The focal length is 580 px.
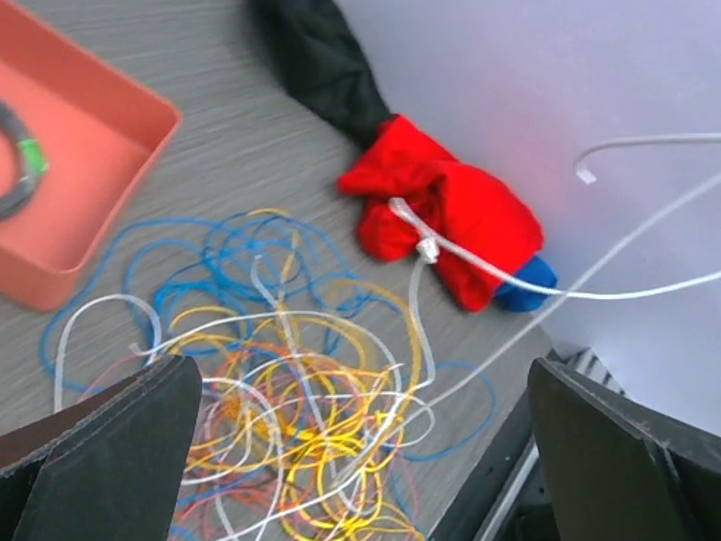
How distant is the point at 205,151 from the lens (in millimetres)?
541

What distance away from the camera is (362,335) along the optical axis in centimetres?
53.7

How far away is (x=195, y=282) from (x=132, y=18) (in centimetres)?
29.1

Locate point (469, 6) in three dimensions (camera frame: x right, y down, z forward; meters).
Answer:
(0.127, -0.305, 0.677)

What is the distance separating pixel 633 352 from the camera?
2.366 feet

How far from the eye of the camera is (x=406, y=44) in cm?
73.8

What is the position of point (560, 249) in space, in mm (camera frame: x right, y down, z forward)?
(254, -26, 725)

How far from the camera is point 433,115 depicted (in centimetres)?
75.3

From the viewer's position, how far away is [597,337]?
2.436 feet

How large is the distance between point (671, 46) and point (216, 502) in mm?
596

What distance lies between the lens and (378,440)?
0.482 meters

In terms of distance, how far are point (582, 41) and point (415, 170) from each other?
0.234m

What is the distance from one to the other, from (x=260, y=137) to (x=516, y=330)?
1.206ft

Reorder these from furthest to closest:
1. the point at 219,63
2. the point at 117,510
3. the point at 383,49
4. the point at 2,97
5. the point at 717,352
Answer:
the point at 383,49 > the point at 717,352 > the point at 219,63 > the point at 2,97 > the point at 117,510

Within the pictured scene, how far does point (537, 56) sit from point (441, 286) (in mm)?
282

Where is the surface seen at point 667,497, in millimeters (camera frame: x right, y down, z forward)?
(43, 32, 78)

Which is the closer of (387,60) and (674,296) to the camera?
(674,296)

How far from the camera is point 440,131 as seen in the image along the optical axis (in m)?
0.757

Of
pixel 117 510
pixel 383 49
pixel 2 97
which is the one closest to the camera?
pixel 117 510

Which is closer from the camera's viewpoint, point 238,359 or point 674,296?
point 238,359

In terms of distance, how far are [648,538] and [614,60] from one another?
63.4cm

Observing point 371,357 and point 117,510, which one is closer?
point 117,510

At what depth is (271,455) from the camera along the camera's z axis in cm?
42.1
